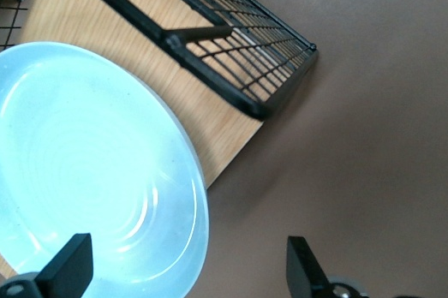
(1) Would you need to slide right to line up with the plate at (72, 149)?
Solution: no
(2) Up-down offset from the TCP line to the plate, per the wrist camera?
Solution: 0.036m up.
(3) What's the approach-axis offset to the plate from the fingertips?
Solution: 0.056m or so.
